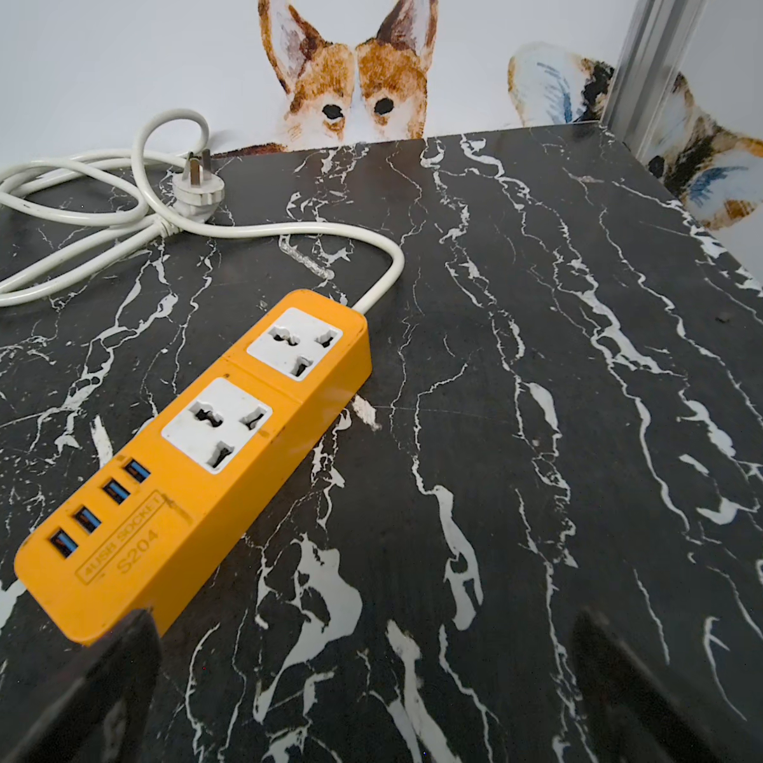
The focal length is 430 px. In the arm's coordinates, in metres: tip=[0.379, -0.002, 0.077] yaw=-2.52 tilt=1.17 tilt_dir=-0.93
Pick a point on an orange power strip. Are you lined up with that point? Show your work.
Orange power strip: at (198, 463)
Going straight down, the gripper lands at: (381, 682)
Error right in the picture ≈ -0.067 m
Error up in the picture ≈ 0.061 m
Picture right, in the arm's axes = (cos(yaw), sin(yaw)) = (cos(-2.52), sin(-2.52)) = (-0.813, -0.582)
Picture up, in the arm's axes = (-sin(yaw), cos(yaw)) = (0.582, -0.813)
Move = error right × picture right + error up × picture up = -0.067 × (-0.813, -0.582) + 0.061 × (0.582, -0.813) = (0.090, -0.011) m
Goal = tip + move = (0.379, -0.002) + (0.090, -0.011) = (0.469, -0.013) m
Distance to move = √(0.090² + (-0.011)²) = 0.091 m
Lined up (within 0.02 m)? 0.091 ≥ 0.02, so no
